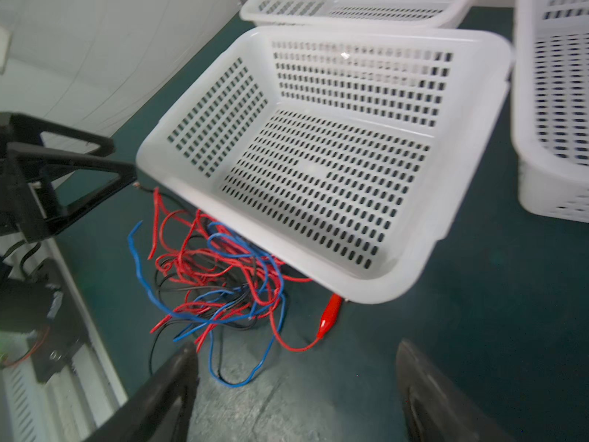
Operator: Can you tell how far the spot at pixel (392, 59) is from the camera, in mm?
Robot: 284 mm
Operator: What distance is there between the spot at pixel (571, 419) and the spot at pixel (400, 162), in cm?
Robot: 25.1 cm
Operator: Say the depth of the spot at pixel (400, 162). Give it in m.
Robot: 0.313 m
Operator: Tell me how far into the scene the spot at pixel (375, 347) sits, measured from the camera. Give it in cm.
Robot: 23.4 cm
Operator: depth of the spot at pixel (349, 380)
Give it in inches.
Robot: 9.1 in
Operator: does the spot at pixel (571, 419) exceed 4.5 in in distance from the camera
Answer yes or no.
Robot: Yes
